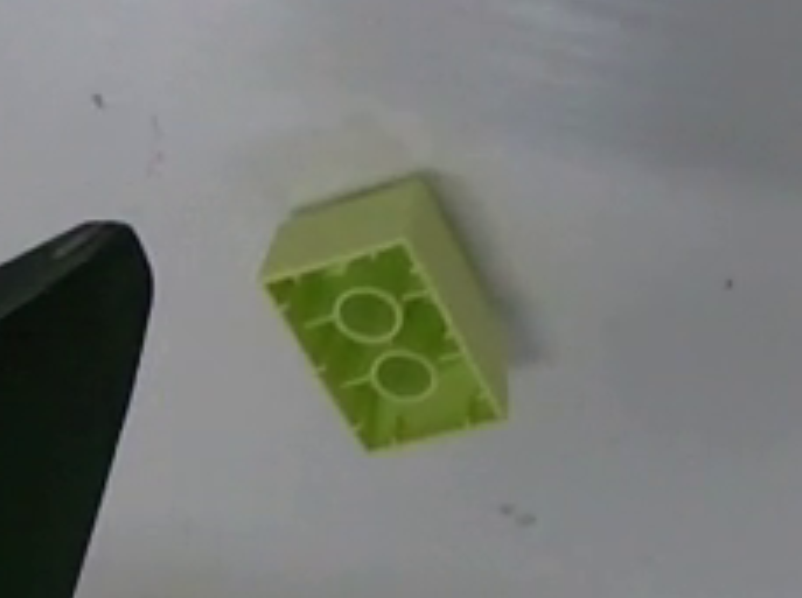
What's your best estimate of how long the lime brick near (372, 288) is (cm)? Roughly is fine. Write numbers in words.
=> Five centimetres.
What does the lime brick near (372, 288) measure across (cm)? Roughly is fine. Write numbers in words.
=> Four centimetres.
